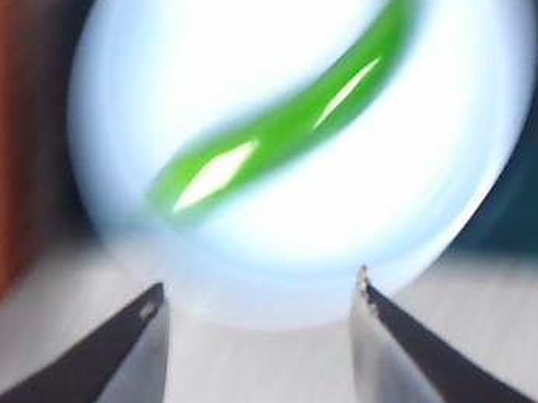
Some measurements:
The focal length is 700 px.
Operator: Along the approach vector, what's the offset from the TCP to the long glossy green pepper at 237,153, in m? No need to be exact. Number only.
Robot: 0.17
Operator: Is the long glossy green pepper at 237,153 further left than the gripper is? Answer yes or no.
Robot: yes
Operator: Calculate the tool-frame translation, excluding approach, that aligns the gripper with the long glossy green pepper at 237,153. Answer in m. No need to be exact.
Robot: left 0.01, down 0.03
